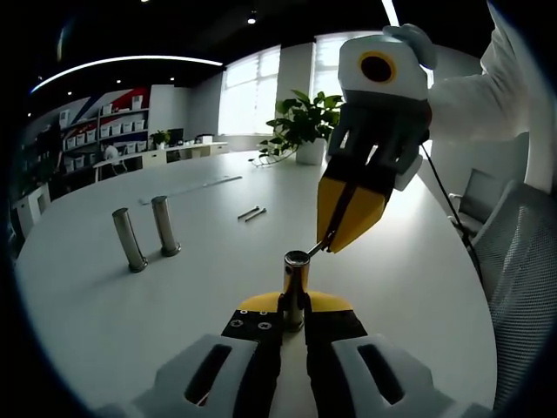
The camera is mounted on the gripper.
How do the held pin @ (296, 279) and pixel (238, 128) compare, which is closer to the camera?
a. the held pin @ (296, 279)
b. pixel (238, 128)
a. the held pin @ (296, 279)
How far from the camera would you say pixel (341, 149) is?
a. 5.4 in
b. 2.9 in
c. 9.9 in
a. 5.4 in
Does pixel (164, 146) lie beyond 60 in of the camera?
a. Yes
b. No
a. Yes
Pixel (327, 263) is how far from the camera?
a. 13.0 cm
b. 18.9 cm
b. 18.9 cm
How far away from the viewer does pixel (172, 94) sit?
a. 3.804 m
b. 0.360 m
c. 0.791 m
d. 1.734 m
a. 3.804 m
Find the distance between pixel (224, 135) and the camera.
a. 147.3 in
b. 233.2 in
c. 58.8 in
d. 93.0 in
a. 147.3 in
